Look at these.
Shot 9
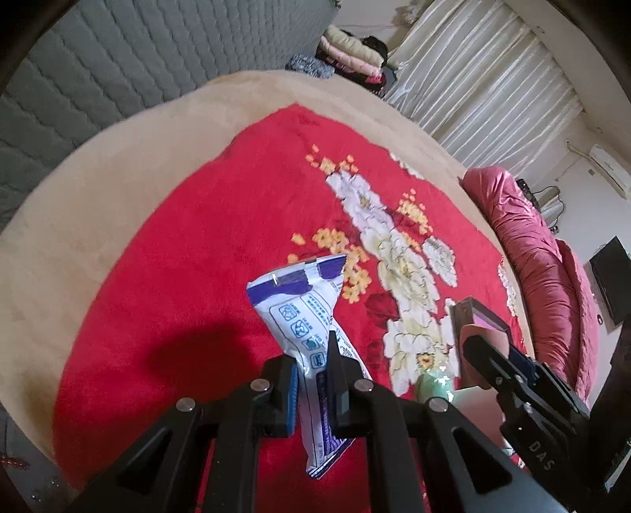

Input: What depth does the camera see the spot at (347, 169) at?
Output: 17.1 inches
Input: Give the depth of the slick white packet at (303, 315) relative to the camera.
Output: 4.2 inches
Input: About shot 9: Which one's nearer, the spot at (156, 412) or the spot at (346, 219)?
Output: the spot at (156, 412)
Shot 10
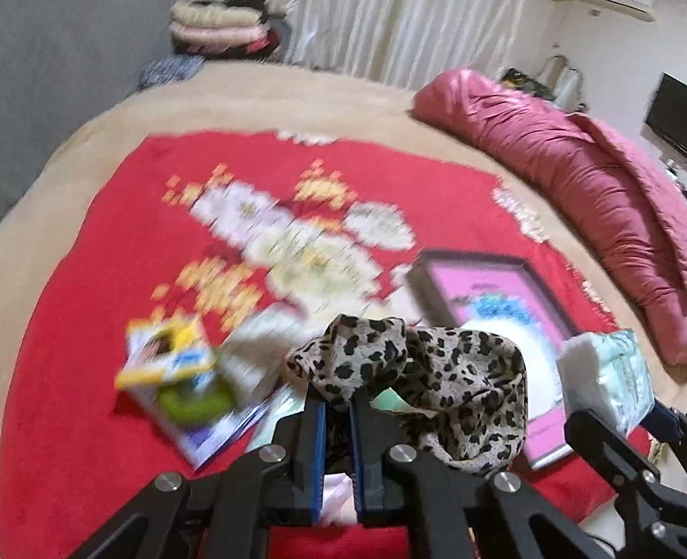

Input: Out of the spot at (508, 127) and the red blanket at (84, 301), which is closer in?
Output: the red blanket at (84, 301)
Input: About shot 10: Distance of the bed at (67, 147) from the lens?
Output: 20.7 inches
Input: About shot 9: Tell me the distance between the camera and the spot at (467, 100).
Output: 67.1 inches
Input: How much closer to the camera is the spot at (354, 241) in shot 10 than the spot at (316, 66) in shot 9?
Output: 17.2 inches
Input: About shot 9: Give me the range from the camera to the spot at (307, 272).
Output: 4.8 inches
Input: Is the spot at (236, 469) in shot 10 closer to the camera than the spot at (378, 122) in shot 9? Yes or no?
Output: yes
